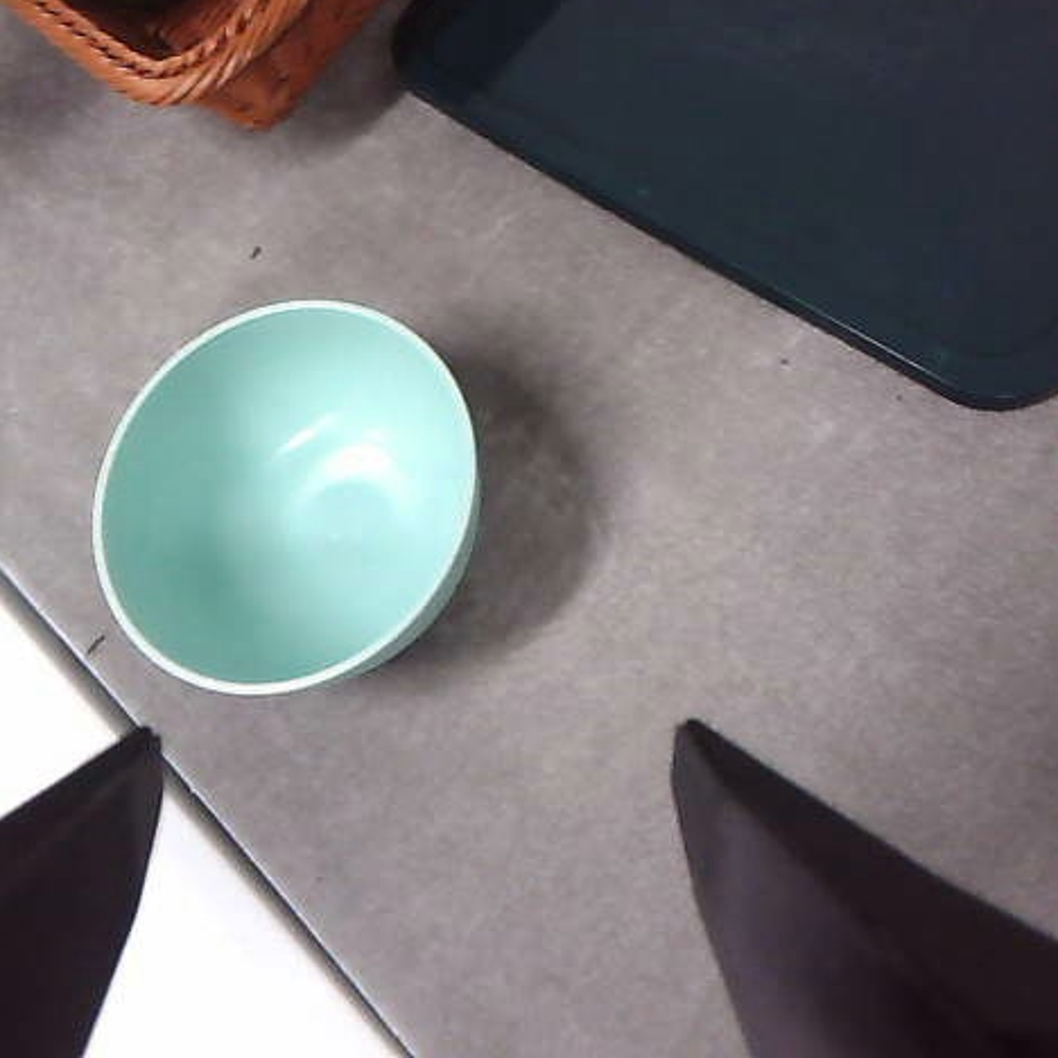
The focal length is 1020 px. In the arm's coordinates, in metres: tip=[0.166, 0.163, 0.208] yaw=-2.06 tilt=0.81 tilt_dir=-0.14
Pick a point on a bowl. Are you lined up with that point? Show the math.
Bowl: at (285, 521)
Spot straight below the gripper: (641, 852)
Gap right in the image ≈ -0.111 m
Gap up in the image ≈ 0.108 m
Image right, in the arm's axes = (cos(yaw), sin(yaw)) = (cos(-2.06), sin(-2.06)) = (-0.470, -0.883)
Image up, in the arm's axes = (-sin(yaw), cos(yaw)) = (0.883, -0.470)
Move = gap right × image right + gap up × image up = -0.111 × (-0.470, -0.883) + 0.108 × (0.883, -0.470) = (0.148, 0.047) m
Target = tip + move = (0.166, 0.163) + (0.148, 0.047) = (0.314, 0.210) m
Distance to move = √(0.148² + 0.047²) = 0.155 m
Lined up (within 0.02 m)? 0.155 ≥ 0.02, so no
